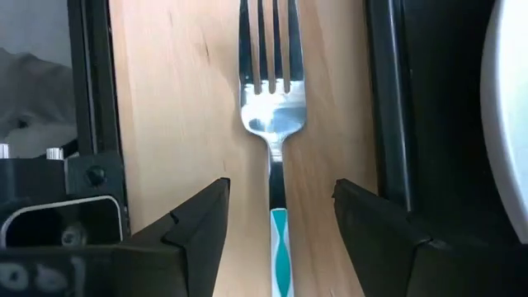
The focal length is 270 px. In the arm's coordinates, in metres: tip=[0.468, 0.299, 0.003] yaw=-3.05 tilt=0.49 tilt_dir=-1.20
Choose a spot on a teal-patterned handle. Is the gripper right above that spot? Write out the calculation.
Teal-patterned handle: pixel (281, 252)
Where the gripper would land: (288, 192)
Offset right in the image ≈ -0.003 m
Offset up in the image ≈ -0.024 m
Image right, in the arm's axes = (cos(yaw), sin(yaw)) = (cos(-3.05), sin(-3.05)) = (-0.996, -0.091)
Image up, in the arm's axes = (-sin(yaw), cos(yaw)) = (0.091, -0.996)
Move = offset right × image right + offset up × image up = -0.003 × (-0.996, -0.091) + (-0.024) × (0.091, -0.996) = (0.001, 0.024) m
Goal = tip + move = (0.468, 0.299) + (0.001, 0.024) = (0.469, 0.323) m
Distance to move = √(0.001² + 0.024²) = 0.024 m
Lined up (within 0.02 m)? 0.024 ≥ 0.02, so no
